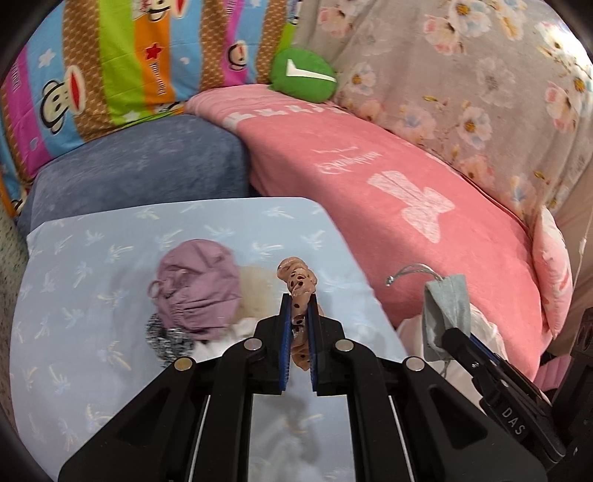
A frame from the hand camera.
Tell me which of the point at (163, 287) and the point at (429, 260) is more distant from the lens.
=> The point at (429, 260) lies farther out.
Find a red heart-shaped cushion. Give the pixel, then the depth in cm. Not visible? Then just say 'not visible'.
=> not visible
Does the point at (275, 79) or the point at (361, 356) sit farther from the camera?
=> The point at (275, 79) is further.
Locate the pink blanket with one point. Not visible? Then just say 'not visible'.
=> (408, 185)
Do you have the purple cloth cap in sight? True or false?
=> True
